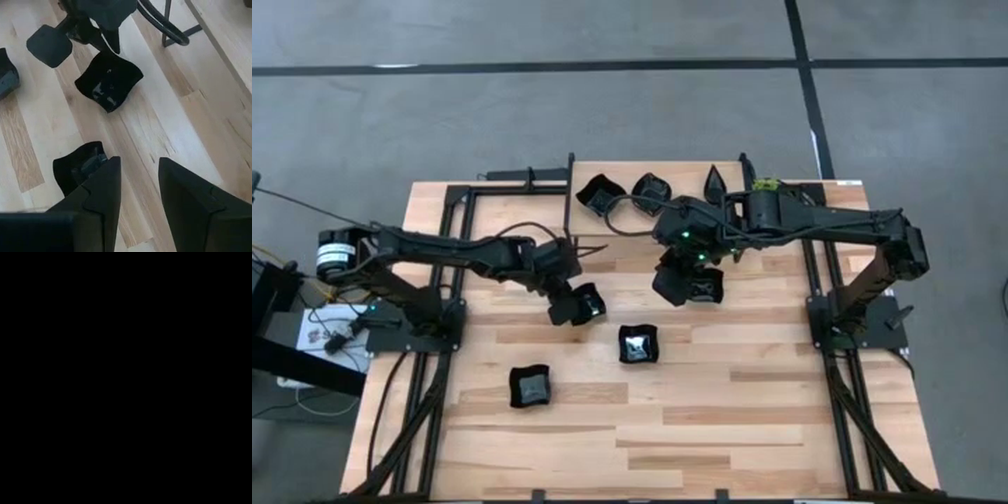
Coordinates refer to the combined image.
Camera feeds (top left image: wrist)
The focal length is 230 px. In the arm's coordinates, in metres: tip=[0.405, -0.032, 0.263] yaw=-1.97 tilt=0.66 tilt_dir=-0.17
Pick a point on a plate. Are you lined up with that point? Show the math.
Plate: pixel (77, 166)
Where the gripper would land, going straight down: (155, 186)
Gap right in the picture ≈ -0.121 m
Gap up in the picture ≈ 0.030 m
Picture right, in the arm's axes = (cos(yaw), sin(yaw)) = (cos(-1.97), sin(-1.97)) = (-0.389, -0.921)
Picture up, in the arm's axes = (-sin(yaw), cos(yaw)) = (0.921, -0.389)
Move = gap right × picture right + gap up × picture up = -0.121 × (-0.389, -0.921) + 0.030 × (0.921, -0.389) = (0.075, 0.100) m
Target = tip + move = (0.405, -0.032) + (0.075, 0.100) = (0.480, 0.068) m
Distance to move = √(0.075² + 0.100²) = 0.125 m
Lined up (within 0.02 m)? 0.125 ≥ 0.02, so no
